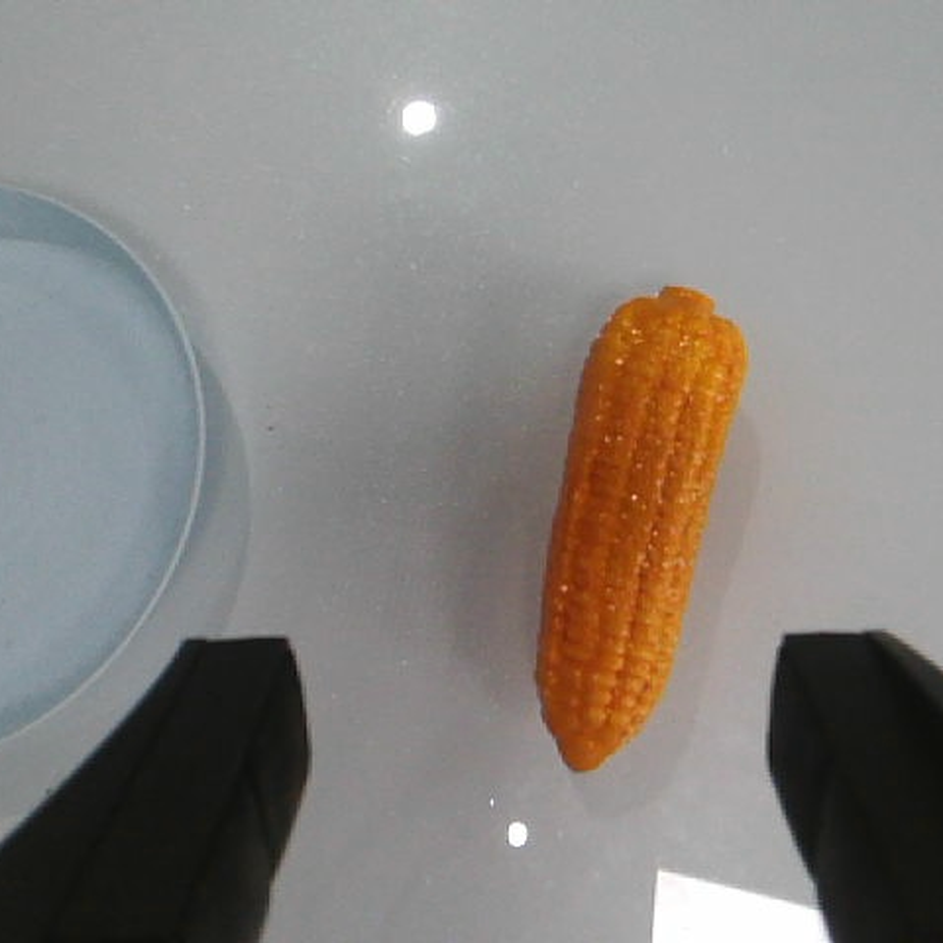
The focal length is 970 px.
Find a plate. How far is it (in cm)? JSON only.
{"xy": [46, 388], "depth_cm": 32.4}
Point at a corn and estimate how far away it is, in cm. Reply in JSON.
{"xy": [666, 364], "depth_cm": 26.7}
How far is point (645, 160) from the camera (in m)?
0.33
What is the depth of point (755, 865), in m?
0.28
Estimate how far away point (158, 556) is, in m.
0.31
